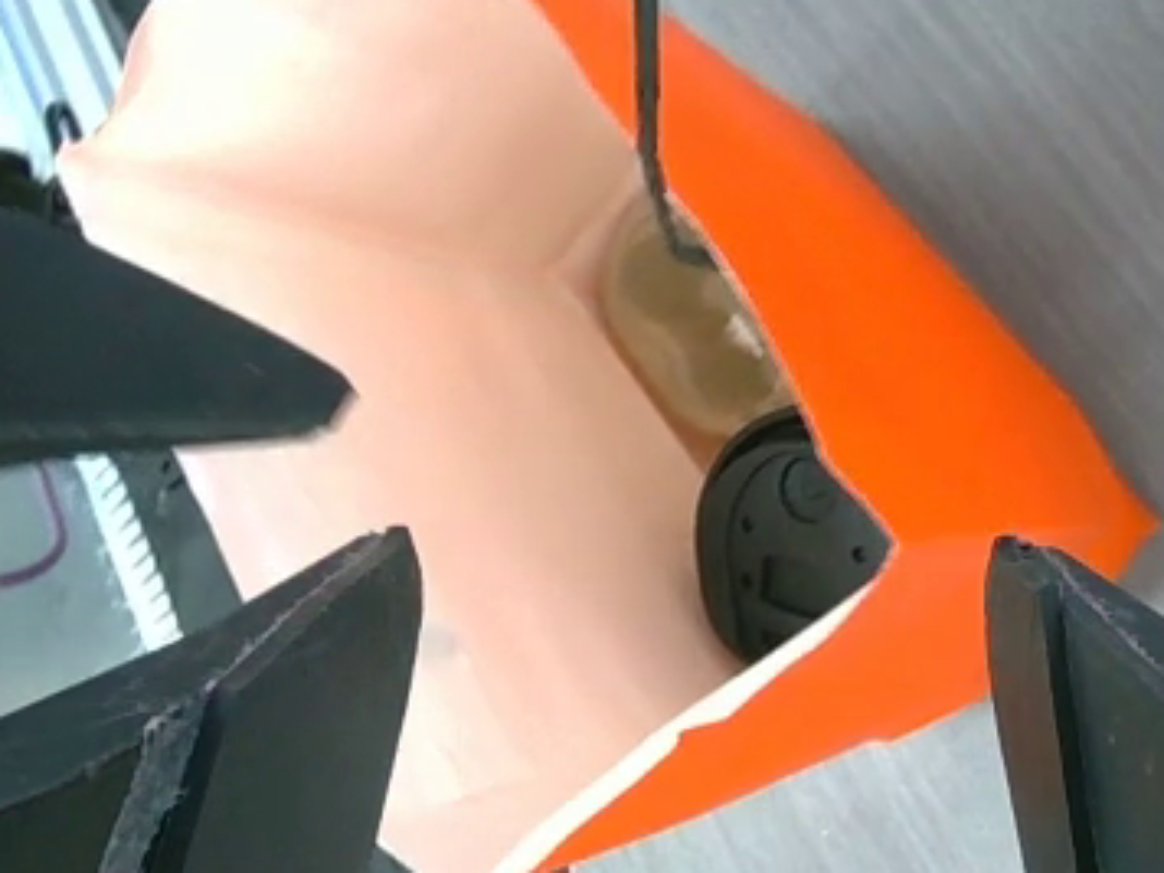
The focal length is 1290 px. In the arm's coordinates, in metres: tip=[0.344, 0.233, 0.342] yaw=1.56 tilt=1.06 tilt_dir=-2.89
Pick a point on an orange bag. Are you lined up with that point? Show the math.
Orange bag: at (364, 152)
Where the gripper would land if lowered vertically: (1110, 581)
Offset right in the image ≈ -0.177 m
Offset up in the image ≈ 0.120 m
Image right, in the arm's axes = (cos(yaw), sin(yaw)) = (cos(1.56), sin(1.56)) = (0.011, 1.000)
Image up, in the arm's axes = (-sin(yaw), cos(yaw)) = (-1.000, 0.011)
Move = offset right × image right + offset up × image up = -0.177 × (0.011, 1.000) + 0.120 × (-1.000, 0.011) = (-0.122, -0.176) m
New position = tip + move = (0.344, 0.233) + (-0.122, -0.176) = (0.222, 0.057) m
Length of the move = √((-0.122)² + (-0.176)²) = 0.214 m
Lined up (within 0.02 m)? 0.214 ≥ 0.02, so no
